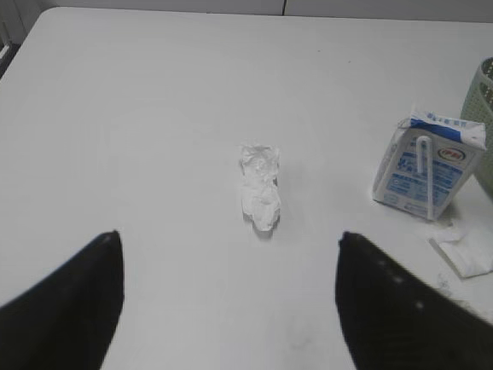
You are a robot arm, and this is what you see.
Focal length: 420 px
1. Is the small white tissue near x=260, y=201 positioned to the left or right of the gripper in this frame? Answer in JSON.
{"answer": "right"}
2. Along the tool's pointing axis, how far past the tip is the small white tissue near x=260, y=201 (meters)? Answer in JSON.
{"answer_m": 0.271}
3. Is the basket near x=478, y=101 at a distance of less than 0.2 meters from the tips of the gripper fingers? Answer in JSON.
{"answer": false}
